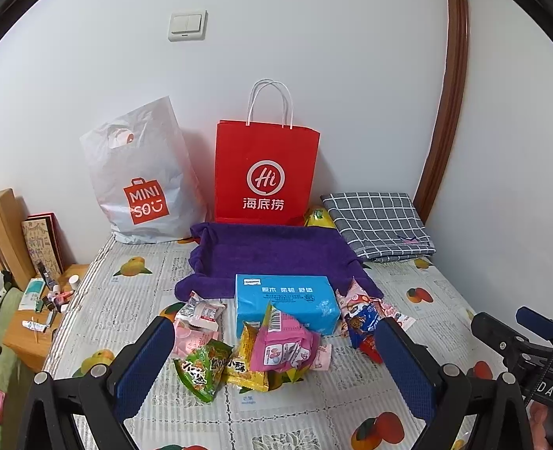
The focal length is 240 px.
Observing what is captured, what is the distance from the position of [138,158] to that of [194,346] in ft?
1.169

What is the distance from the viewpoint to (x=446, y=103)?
0.577m

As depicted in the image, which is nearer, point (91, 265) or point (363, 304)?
point (363, 304)

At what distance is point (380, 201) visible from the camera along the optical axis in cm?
70.3

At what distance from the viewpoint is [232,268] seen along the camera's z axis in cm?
47.3

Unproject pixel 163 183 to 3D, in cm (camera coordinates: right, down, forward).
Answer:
(-23.3, -8.9, 45.6)

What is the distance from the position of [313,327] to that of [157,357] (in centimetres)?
29.7

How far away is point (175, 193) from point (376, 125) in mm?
575

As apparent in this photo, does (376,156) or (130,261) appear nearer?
(130,261)

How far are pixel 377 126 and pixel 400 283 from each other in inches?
17.66

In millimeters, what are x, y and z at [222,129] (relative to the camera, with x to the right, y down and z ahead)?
(-111, -201, 466)

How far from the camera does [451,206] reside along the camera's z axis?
0.652m

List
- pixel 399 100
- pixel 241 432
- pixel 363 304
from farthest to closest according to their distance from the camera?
pixel 399 100 → pixel 363 304 → pixel 241 432

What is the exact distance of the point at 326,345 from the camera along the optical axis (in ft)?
1.055

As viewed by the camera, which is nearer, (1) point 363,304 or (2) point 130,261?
(1) point 363,304

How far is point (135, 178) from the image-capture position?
43.3 centimetres

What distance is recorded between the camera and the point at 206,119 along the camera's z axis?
538mm

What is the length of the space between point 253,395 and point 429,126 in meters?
0.879

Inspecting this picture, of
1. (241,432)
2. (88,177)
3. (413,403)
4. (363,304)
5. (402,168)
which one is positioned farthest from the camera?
(402,168)

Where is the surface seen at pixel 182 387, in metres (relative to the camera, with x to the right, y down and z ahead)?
(-0.121, 0.203, 0.239)

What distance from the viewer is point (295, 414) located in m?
0.227

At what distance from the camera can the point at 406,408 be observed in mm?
229

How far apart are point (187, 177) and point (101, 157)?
0.660 ft
